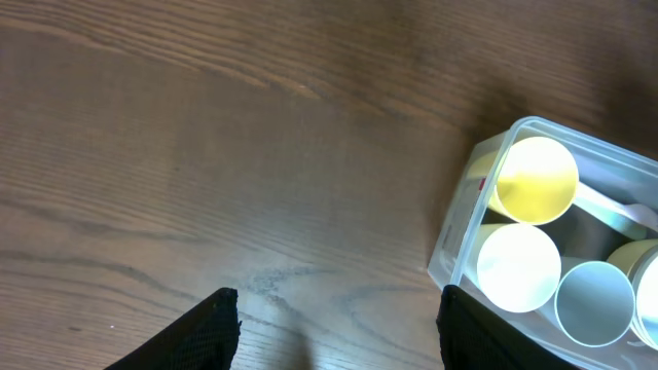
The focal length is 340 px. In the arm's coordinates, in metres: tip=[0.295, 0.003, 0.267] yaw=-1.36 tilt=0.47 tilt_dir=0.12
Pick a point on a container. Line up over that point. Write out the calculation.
Container: pixel (620, 174)
Spot straight below the gripper: (318, 219)
Gap right in the picture ≈ 0.293 m
Gap up in the picture ≈ 0.052 m
Picture right, in the arm's axes = (cos(yaw), sin(yaw)) = (cos(-1.36), sin(-1.36)) = (0.209, -0.978)
Picture up, in the arm's axes = (-sin(yaw), cos(yaw)) = (0.978, 0.209)
Move = gap right * picture right + gap up * picture up = 0.293 * (0.209, -0.978) + 0.052 * (0.978, 0.209) = (0.112, -0.276) m
New position = tip + move = (0.295, 0.003) + (0.112, -0.276) = (0.407, -0.273) m
Distance to move = sqrt(0.112^2 + (-0.276)^2) = 0.298 m
Lined up before moving (within 0.02 m)? 0.298 >= 0.02, so no
